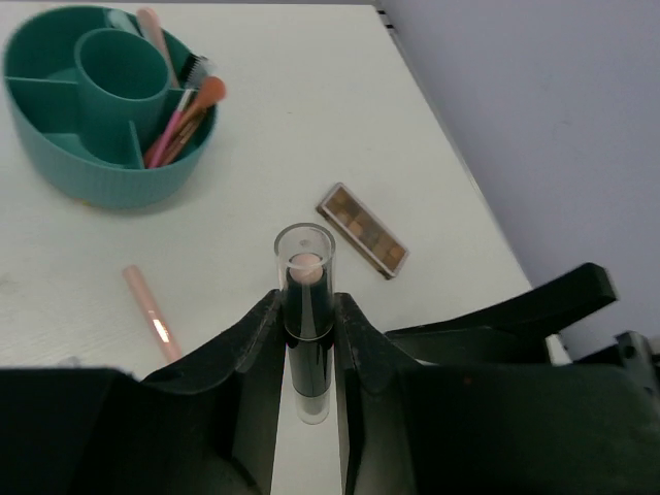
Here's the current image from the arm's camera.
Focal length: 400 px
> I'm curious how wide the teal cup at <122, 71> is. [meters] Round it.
0.06 m
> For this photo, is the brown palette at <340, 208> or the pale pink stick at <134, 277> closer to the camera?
the pale pink stick
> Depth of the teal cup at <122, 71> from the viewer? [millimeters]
322 mm
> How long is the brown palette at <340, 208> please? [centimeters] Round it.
13 cm
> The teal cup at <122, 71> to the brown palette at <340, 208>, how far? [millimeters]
268 mm
